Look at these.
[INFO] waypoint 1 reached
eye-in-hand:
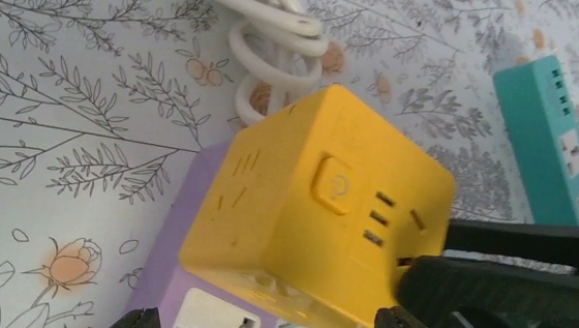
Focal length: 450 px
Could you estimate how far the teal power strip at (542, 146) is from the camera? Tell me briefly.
35.5 cm.
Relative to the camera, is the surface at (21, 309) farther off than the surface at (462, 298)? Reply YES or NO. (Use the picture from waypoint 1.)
YES
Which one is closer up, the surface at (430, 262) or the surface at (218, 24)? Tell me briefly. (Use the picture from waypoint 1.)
Looks like the surface at (430, 262).
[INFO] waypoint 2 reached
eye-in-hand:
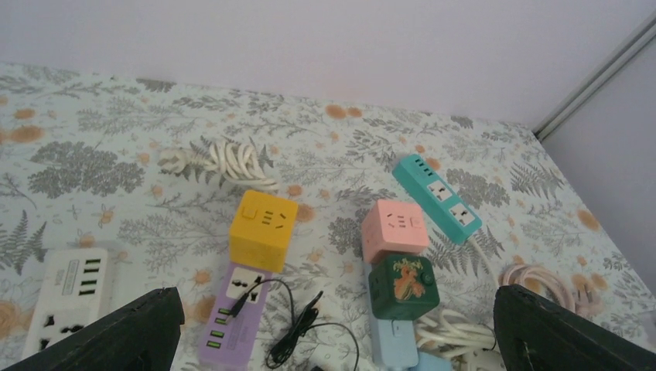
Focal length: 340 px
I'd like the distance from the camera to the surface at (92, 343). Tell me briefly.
Roughly 6.3 cm.
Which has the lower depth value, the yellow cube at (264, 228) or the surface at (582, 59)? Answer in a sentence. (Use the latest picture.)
The yellow cube at (264, 228) is closest.
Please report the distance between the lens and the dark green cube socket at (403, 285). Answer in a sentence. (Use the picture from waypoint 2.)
The camera is 34.5 cm from the dark green cube socket at (403, 285).
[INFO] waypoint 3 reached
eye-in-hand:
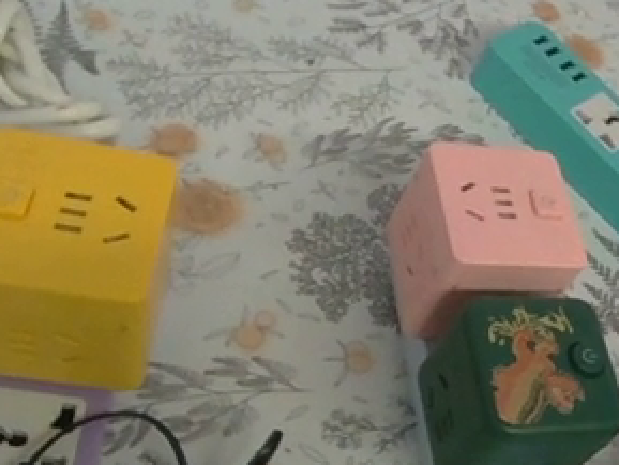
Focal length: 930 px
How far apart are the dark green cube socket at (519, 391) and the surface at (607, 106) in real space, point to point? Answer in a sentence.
They're about 24.6 cm apart.
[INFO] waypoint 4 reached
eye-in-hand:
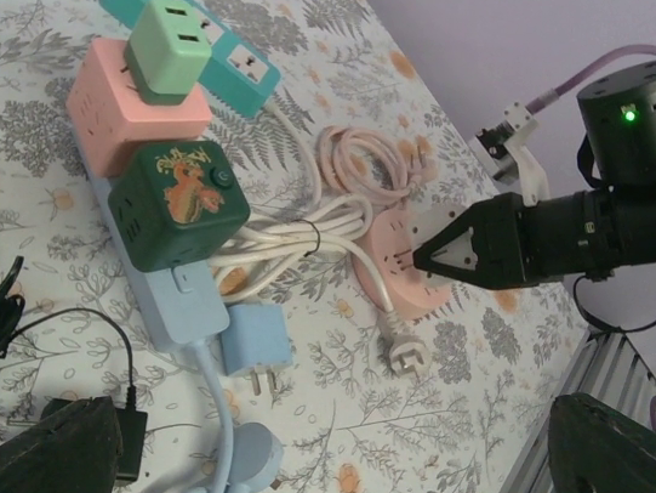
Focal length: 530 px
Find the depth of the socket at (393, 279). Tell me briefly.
About 45.4 cm.
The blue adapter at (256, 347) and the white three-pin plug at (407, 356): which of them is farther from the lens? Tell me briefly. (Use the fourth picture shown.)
The white three-pin plug, by depth.
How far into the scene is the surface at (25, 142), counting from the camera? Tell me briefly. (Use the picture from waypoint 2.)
41.6 cm or so.
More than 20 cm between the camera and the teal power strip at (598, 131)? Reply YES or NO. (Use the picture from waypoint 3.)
YES
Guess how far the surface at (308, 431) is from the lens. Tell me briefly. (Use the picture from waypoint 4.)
About 36.5 cm from the camera.
